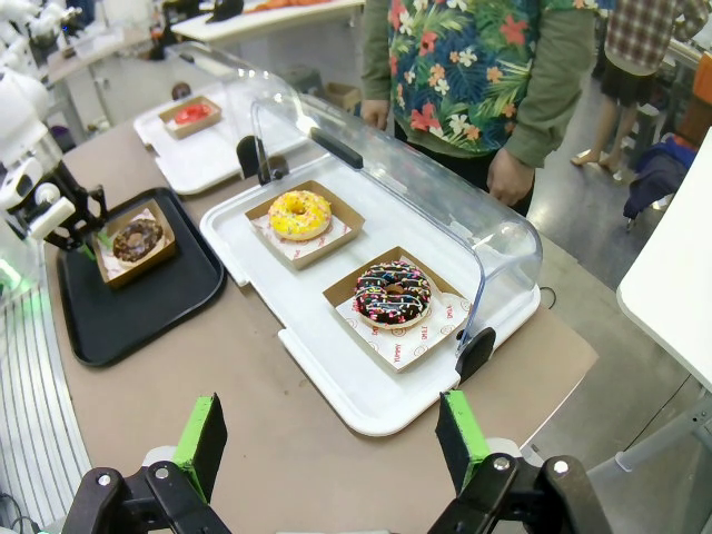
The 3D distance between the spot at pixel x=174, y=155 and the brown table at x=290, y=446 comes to 647mm.
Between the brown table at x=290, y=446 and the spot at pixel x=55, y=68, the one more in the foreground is the brown table at x=290, y=446.
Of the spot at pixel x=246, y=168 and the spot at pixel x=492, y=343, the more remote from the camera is the spot at pixel x=246, y=168.
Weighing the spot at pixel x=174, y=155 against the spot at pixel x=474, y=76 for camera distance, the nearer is the spot at pixel x=474, y=76.
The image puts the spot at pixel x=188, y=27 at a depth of 1628mm.
